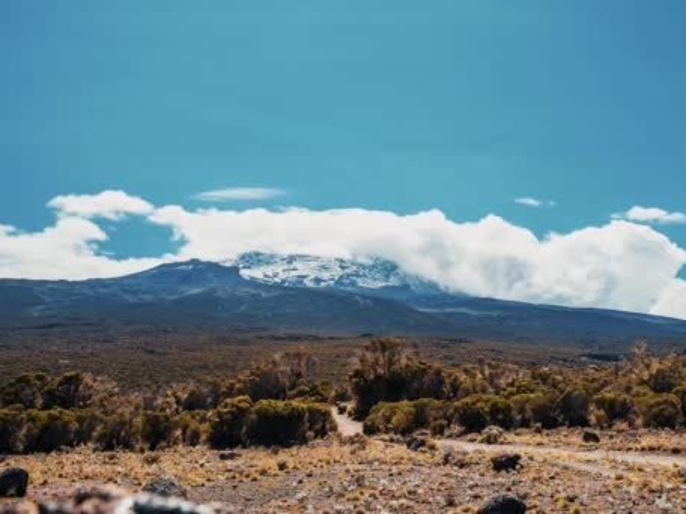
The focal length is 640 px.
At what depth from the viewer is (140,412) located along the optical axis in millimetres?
36864

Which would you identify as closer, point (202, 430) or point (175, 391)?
point (202, 430)

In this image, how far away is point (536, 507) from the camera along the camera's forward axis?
47.6ft

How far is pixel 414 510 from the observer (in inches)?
591

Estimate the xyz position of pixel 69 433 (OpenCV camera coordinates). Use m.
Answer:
(-12.91, 8.39, 31.21)

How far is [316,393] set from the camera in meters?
49.7

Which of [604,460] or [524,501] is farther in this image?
[604,460]

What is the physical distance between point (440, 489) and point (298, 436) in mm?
16518

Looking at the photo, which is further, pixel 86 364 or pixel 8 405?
pixel 86 364

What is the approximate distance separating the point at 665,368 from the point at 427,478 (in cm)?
3100

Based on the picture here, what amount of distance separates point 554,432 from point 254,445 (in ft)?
50.8

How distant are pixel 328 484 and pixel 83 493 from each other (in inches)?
601

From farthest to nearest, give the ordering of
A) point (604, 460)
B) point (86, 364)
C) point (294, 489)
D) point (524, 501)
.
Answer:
point (86, 364), point (604, 460), point (294, 489), point (524, 501)

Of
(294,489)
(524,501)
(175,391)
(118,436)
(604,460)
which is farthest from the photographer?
(175,391)

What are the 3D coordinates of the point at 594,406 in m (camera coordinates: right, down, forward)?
(14.24, 8.47, 35.34)

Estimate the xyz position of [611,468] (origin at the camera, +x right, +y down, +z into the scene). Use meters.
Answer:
(8.73, 6.87, 20.30)

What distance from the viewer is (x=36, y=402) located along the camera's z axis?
4109 centimetres

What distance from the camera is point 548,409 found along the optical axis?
3560 centimetres

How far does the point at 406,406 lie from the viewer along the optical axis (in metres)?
38.1

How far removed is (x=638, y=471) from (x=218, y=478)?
13.3 m

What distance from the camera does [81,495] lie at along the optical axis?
439cm

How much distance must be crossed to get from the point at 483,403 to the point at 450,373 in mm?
13621

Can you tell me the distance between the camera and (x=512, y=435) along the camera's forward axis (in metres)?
32.5
